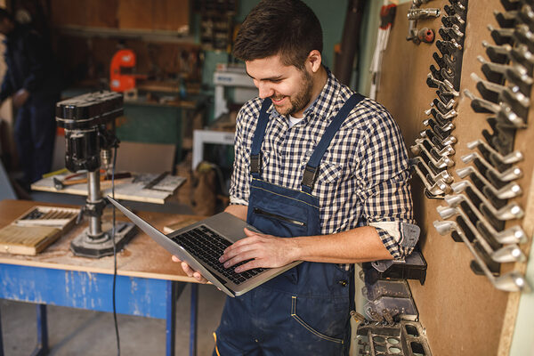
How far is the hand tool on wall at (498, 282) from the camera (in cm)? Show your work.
Endpoints: (434, 221), (524, 291)
Physical size ≈ 17.9 cm
Size in pixels = √((524 - 434)² + (291 - 221)²) = 114 px
Focal length ≈ 460 px
Depth = focal length · physical size / size in pixels = 460 · 17.9 / 114 = 72.2 cm
